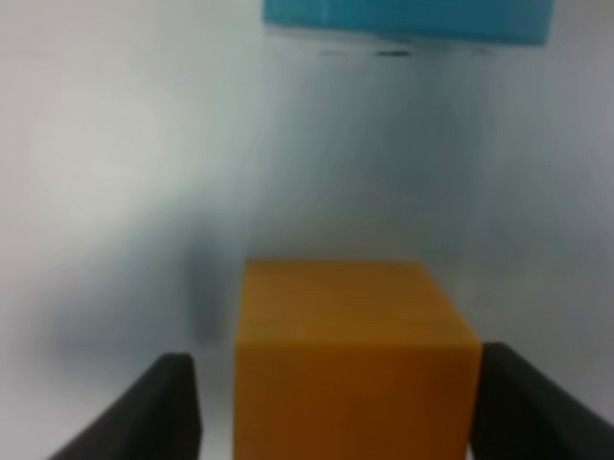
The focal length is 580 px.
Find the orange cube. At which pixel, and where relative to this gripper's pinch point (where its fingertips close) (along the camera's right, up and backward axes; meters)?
(353, 355), offset (0.004, 0.011, 0.029)

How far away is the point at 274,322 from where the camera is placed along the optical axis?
0.096 meters

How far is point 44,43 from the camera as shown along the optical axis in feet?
0.367

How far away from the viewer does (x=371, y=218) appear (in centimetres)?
12.7

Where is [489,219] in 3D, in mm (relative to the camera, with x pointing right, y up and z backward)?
(40, 3, -129)

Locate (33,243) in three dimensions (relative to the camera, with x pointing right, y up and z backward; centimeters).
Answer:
(-5.7, -0.3, -12.1)

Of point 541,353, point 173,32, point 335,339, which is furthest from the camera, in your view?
point 541,353

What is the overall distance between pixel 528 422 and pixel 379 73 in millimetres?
71

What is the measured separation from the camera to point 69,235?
121 millimetres

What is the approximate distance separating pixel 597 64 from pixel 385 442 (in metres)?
0.088

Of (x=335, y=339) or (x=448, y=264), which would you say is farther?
(x=448, y=264)

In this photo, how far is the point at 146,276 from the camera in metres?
0.125

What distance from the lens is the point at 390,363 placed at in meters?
0.092

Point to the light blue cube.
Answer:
(408, 19)

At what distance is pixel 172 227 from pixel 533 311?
0.084 m

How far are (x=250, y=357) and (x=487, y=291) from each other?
0.067 metres

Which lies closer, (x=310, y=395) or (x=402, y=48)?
(x=310, y=395)

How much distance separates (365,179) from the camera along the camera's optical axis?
0.125 metres

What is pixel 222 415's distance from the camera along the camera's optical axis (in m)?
0.135
